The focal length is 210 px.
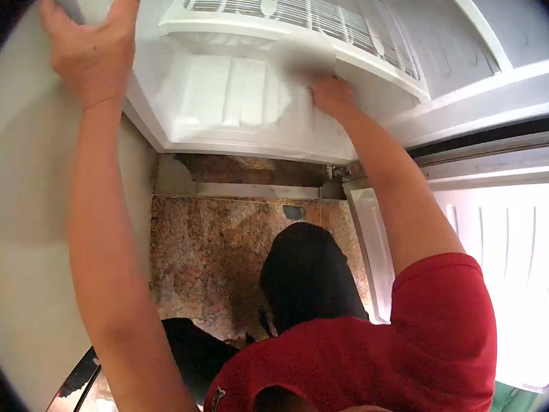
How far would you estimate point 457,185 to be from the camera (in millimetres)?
223

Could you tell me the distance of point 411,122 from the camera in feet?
0.936

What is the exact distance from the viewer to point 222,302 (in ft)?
1.999

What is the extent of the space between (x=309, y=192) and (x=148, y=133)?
43.7 centimetres

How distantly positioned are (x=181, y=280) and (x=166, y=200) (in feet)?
0.821

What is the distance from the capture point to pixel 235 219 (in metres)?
0.622

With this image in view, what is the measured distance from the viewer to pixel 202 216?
0.597 metres

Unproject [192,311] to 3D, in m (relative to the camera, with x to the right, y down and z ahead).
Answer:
(-0.268, 0.340, 0.589)

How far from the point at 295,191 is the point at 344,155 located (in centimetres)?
16.5

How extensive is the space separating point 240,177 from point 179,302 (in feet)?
1.473

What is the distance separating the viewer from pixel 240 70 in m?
0.413

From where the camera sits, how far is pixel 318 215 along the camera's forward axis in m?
0.702

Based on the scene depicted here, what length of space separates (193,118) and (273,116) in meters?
0.170

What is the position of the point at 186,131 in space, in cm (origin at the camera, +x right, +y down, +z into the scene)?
(-17.6, -14.8, 37.8)

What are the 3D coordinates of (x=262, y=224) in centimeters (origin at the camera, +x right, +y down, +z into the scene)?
(-3.5, 5.7, 64.3)

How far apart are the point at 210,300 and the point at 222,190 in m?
0.356

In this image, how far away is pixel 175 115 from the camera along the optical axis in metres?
0.368

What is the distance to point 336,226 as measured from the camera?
0.716 metres
